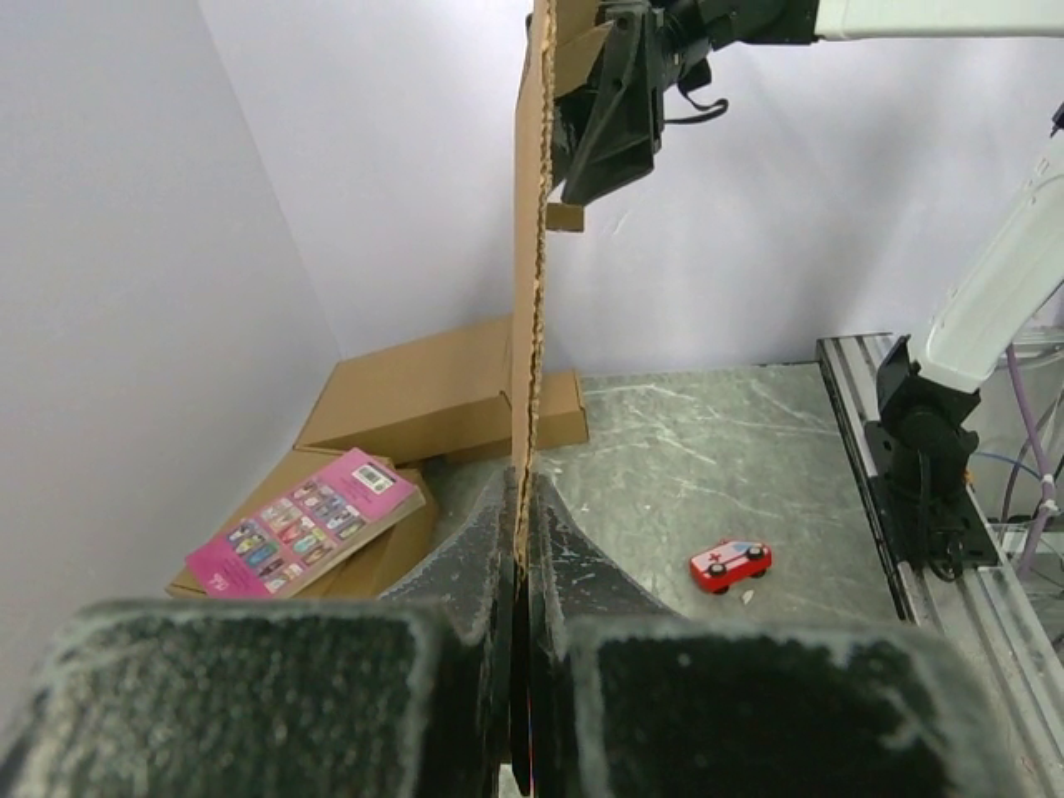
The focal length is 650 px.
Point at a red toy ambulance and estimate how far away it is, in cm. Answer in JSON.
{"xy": [733, 561], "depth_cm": 58.8}
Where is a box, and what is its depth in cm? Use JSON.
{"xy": [383, 564], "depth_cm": 61.6}
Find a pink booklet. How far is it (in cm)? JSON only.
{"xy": [311, 527], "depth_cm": 61.4}
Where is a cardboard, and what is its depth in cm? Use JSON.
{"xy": [419, 399], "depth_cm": 73.7}
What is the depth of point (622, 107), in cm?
40.8
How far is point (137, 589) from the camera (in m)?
0.66
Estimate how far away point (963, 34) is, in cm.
40.9
